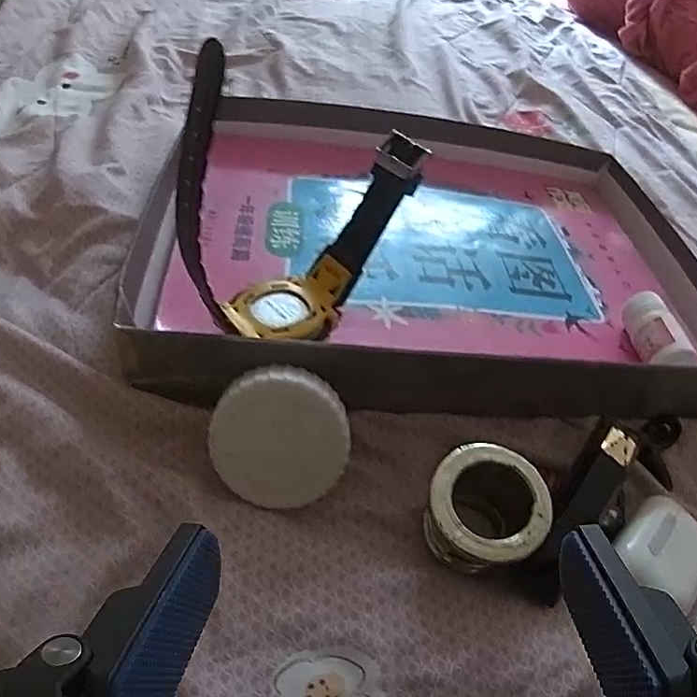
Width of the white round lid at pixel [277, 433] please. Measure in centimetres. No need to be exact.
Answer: 5 cm or so.
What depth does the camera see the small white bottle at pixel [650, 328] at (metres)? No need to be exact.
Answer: Approximately 0.27 m.
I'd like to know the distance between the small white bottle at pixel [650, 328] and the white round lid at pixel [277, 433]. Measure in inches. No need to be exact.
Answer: I'd say 7 in.
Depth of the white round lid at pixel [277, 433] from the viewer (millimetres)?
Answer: About 193 mm.
